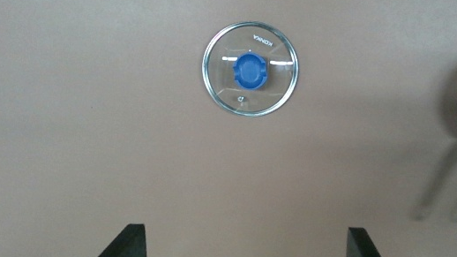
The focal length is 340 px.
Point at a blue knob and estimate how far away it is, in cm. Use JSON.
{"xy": [250, 67], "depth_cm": 57.4}
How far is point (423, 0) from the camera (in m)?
0.615
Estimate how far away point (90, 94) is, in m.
0.628
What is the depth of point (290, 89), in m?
0.634
